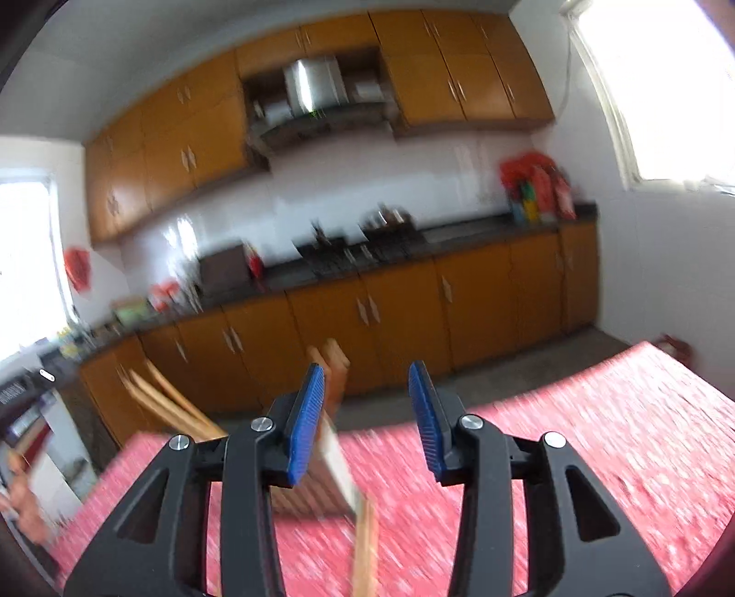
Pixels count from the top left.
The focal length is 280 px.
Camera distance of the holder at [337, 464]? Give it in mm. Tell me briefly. The depth is 286 mm.
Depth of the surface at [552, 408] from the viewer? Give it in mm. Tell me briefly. About 369 mm.
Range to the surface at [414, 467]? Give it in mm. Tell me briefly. That's 345 mm.
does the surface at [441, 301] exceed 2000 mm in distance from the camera no
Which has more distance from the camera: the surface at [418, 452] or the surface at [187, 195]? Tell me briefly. The surface at [187, 195] is deeper.
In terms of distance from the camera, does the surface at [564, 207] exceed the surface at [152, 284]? no
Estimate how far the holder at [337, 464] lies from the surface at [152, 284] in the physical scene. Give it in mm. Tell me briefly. My estimate is 2432 mm.
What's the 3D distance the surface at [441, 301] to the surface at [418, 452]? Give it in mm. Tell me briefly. Around 1093 mm, point to point.
